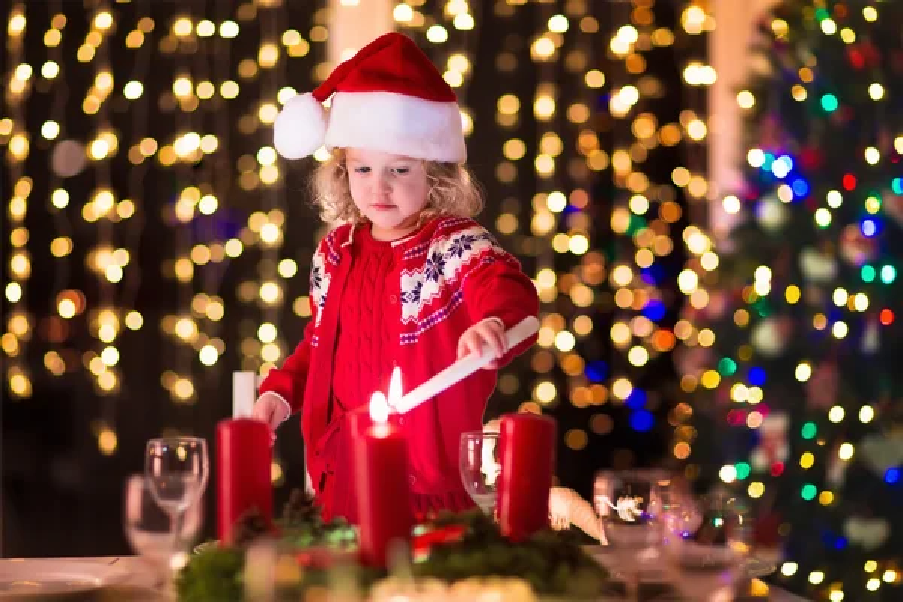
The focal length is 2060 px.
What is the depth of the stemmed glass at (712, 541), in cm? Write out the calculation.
Opposite edges: (712, 494), (712, 601)
Real span ≈ 12.0 cm
Span in the image = 601 − 494 = 107 px
Depth = focal length × real span / span in the image = 2060 × 12.0 / 107 = 231.0 cm
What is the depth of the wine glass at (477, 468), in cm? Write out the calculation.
Opposite edges: (485, 430), (485, 513)
Real span ≈ 10.5 cm
Span in the image = 513 − 430 = 83 px
Depth = focal length × real span / span in the image = 2060 × 10.5 / 83 = 260.6 cm
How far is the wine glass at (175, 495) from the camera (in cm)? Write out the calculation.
Opposite edges: (174, 436), (174, 576)
Real span ≈ 16.7 cm
Span in the image = 576 − 436 = 140 px
Depth = focal length × real span / span in the image = 2060 × 16.7 / 140 = 245.7 cm
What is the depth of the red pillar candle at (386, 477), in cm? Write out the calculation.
Opposite edges: (369, 406), (379, 567)
Real span ≈ 17.2 cm
Span in the image = √((379 − 369)² + (567 − 406)²) = 161 px
Depth = focal length × real span / span in the image = 2060 × 17.2 / 161 = 220.1 cm
